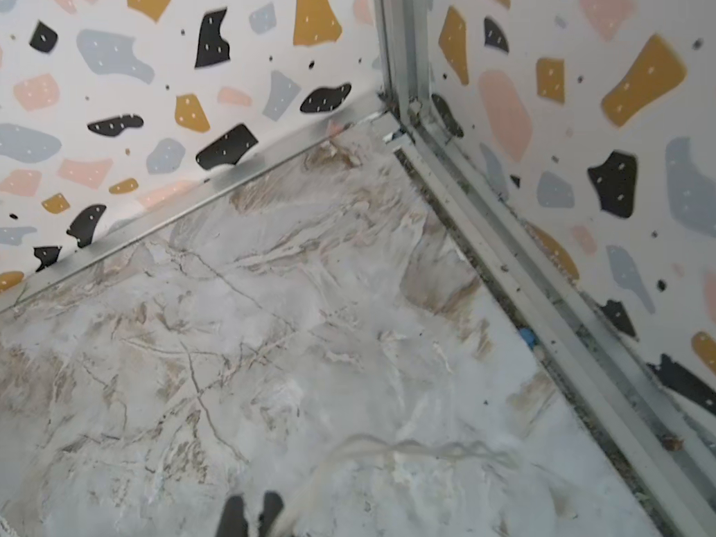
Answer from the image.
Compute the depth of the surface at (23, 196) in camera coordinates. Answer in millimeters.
346 mm

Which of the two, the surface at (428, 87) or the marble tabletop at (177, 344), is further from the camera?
the surface at (428, 87)

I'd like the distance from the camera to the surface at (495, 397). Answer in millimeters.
291 mm

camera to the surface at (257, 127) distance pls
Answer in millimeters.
411 mm

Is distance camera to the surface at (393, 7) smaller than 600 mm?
yes

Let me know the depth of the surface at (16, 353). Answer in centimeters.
34.6 cm

